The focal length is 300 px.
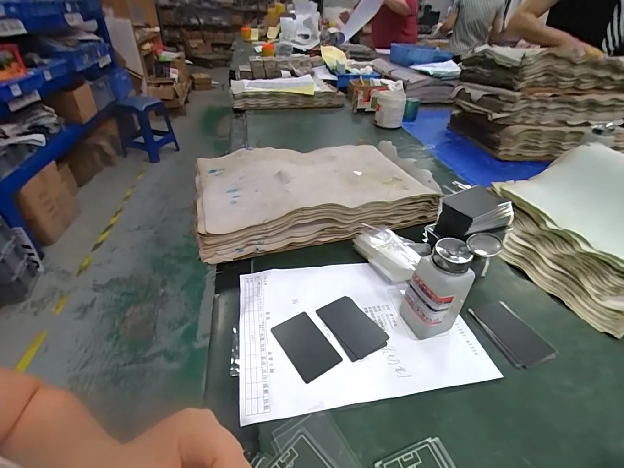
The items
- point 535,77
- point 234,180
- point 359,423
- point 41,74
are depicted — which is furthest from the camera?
point 41,74

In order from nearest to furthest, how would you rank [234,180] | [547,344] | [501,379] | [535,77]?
[501,379]
[547,344]
[234,180]
[535,77]

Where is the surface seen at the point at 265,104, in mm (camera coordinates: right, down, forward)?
(-179, -504, 1187)

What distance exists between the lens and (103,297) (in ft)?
4.487

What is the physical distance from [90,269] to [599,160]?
1926 mm

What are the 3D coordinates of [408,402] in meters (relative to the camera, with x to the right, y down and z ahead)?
(0.103, 0.179, 0.323)

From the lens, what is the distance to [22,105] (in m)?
1.410

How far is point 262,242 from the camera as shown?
1.602 feet

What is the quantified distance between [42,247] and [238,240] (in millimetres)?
1694

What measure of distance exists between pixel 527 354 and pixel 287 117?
101.2 cm

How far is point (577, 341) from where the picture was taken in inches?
15.52

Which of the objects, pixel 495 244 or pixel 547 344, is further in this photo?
pixel 547 344

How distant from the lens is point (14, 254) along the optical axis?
50.71 inches

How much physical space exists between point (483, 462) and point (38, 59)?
234.1 centimetres

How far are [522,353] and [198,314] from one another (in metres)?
1.281

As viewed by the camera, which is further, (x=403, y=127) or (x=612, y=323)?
(x=403, y=127)

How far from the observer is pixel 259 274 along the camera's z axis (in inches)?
18.16

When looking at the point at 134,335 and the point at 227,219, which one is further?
the point at 134,335

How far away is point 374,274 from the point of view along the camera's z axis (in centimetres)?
47.7

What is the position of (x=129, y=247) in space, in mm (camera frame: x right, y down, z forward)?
(-940, 72, 1574)

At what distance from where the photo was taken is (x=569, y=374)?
36.0cm

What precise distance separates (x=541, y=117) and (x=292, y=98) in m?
0.839

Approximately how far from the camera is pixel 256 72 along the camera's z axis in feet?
4.954
